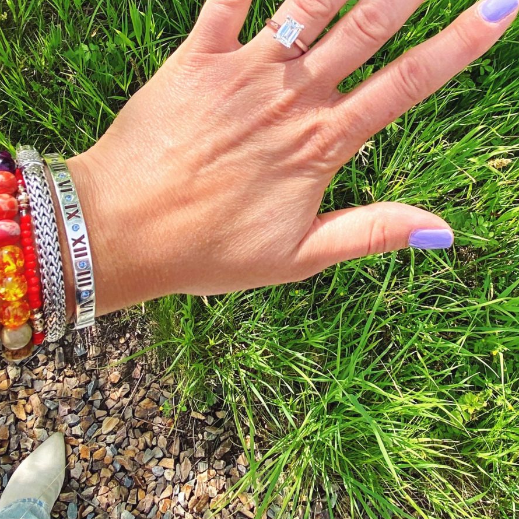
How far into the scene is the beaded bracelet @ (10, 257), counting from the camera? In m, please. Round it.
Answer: It's 0.25 metres away.
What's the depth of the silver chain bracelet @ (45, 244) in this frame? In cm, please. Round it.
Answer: It's about 26 centimetres away.
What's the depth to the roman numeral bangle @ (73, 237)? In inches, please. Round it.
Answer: Looks like 10 inches.
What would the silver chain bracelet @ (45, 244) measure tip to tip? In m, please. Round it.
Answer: I make the silver chain bracelet @ (45, 244) about 0.06 metres.
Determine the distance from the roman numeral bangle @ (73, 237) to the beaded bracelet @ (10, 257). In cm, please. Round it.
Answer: 2 centimetres or so.
